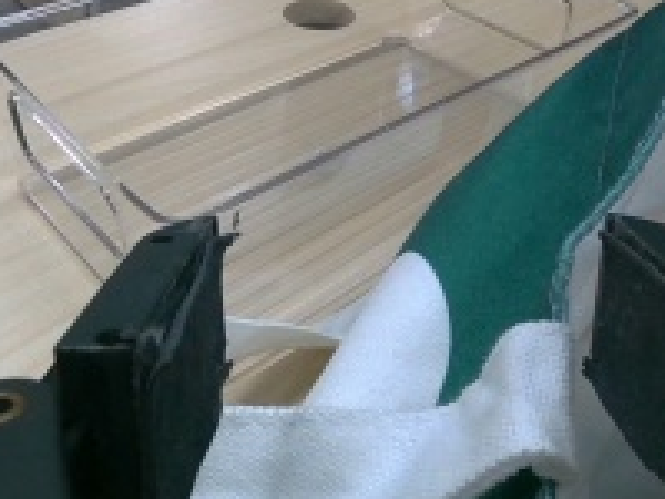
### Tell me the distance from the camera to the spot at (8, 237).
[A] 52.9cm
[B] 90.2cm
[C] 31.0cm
C

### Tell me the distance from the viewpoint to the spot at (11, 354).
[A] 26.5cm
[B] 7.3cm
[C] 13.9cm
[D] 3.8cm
A

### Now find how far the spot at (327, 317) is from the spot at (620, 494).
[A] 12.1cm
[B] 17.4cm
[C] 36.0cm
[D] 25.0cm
A

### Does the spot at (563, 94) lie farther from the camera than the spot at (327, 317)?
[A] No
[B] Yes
A

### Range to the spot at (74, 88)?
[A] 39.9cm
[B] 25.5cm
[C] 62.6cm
A

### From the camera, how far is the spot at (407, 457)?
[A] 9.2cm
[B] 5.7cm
A

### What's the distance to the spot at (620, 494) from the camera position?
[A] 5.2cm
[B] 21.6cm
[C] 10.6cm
B

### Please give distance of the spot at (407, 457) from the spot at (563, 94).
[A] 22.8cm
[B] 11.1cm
B

